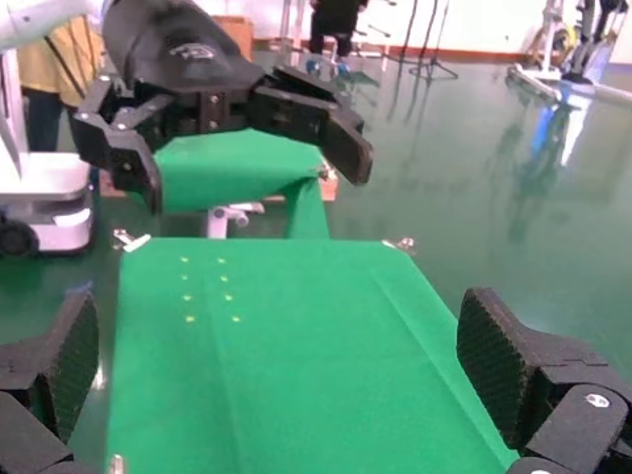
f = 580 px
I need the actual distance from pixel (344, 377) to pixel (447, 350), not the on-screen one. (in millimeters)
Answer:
187 mm
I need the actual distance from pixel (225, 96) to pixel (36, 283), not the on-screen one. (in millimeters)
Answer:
1783 mm
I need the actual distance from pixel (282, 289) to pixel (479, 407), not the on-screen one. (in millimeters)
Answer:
383 mm
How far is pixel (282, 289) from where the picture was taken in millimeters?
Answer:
1024 mm
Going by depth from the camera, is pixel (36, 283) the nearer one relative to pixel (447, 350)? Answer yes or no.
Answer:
no
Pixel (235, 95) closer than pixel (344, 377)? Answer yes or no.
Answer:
yes
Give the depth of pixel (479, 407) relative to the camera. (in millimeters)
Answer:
815 mm
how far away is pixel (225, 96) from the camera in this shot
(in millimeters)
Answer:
305 mm
